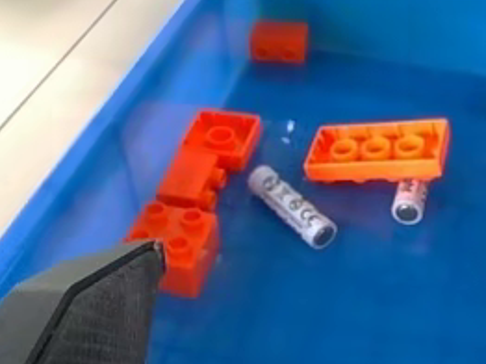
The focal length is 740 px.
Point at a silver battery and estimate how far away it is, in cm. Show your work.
Location: (318, 231)
Endpoints: (253, 170), (330, 241)
Size in the image = sqrt((330 - 253)^2 + (241 - 170)^2) = 105 px
Physical size: about 4.6 cm
Distance from the camera = focal length * physical size / size in the image = 740 * 4.6 / 105 = 32.4 cm
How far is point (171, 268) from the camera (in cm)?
27.6
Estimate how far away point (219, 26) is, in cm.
36.5
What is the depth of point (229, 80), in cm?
38.1
